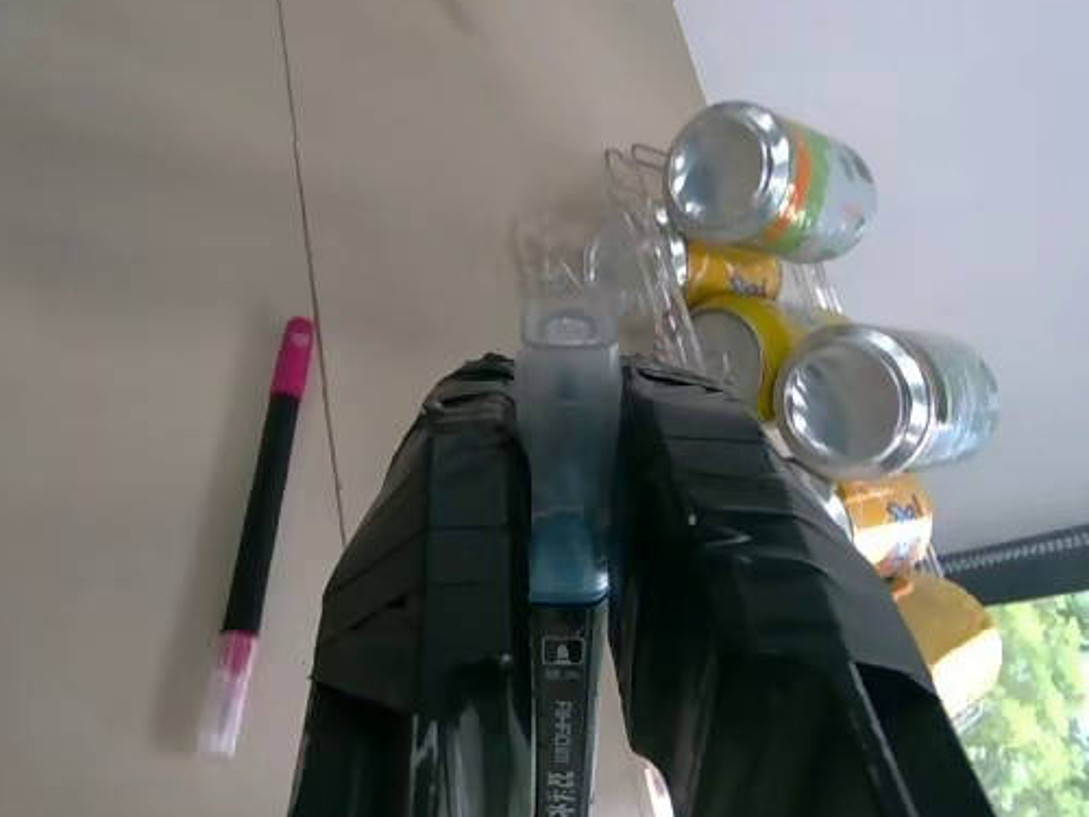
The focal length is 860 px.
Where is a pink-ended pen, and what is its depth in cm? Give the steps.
Position in the image: (229, 680)
Endpoints: (215, 752), (305, 319)
Size in the image = √((305 − 215)² + (752 − 319)²) = 442 px
Actual size ≈ 14.2 cm
Depth = focal length × actual size ÷ size in the image = 860 × 14.2 ÷ 442 = 27.6 cm
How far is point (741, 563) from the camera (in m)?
0.06
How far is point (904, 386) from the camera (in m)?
0.32
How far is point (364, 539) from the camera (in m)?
0.07
